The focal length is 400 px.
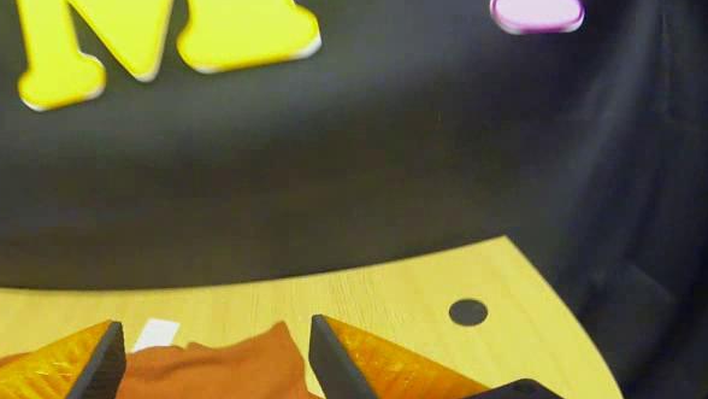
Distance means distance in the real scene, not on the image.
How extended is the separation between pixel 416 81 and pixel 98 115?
356 mm

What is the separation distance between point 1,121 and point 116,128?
0.163m

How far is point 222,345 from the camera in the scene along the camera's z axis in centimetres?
45.8

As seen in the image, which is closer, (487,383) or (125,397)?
(125,397)

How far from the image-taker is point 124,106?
34.4cm

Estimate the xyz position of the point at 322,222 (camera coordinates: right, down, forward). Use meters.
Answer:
(-0.039, 0.033, 0.489)

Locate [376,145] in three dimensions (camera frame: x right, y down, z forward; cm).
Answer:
(2.7, -6.9, 44.3)

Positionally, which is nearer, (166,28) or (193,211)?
(166,28)

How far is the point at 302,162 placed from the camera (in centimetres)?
42.9

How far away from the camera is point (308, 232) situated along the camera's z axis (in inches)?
19.42

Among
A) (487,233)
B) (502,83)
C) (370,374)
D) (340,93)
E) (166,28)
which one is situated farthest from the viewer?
(487,233)

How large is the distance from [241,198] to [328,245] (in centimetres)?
14.4

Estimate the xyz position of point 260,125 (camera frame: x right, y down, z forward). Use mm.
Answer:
(-96, -88, 392)

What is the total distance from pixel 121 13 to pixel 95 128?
0.490 ft

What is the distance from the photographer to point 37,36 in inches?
11.01

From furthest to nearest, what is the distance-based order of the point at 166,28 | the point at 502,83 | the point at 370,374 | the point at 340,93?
the point at 502,83 → the point at 340,93 → the point at 166,28 → the point at 370,374

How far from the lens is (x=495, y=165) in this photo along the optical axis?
516 mm

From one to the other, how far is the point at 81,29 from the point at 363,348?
0.417m

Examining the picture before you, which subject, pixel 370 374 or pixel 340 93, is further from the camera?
pixel 340 93

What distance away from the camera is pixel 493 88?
1.473 feet

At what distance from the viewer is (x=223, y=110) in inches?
14.68

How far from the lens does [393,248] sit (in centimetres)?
55.5

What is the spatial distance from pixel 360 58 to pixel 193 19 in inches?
7.03
